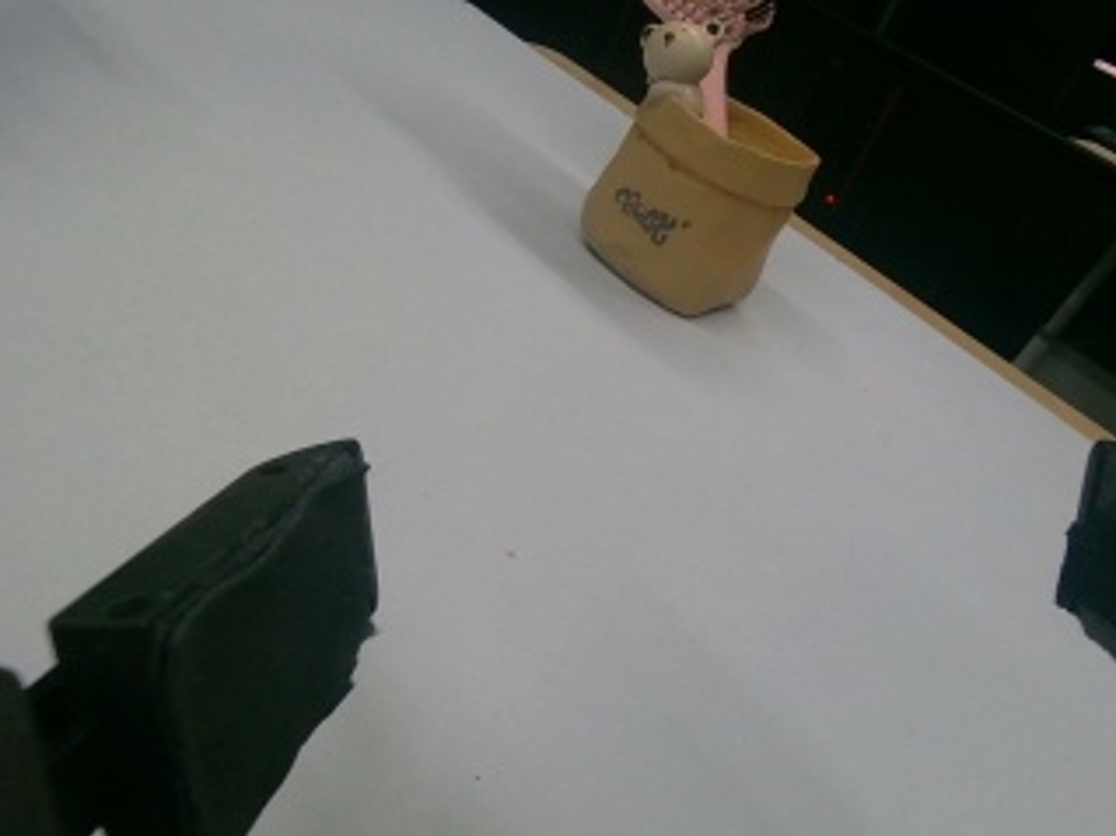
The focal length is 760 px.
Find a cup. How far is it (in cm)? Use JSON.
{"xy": [697, 197], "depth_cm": 30.3}
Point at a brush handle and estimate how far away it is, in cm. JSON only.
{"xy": [715, 106], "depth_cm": 32.2}
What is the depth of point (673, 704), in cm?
17.5
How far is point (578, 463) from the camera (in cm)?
22.9
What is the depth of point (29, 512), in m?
0.150
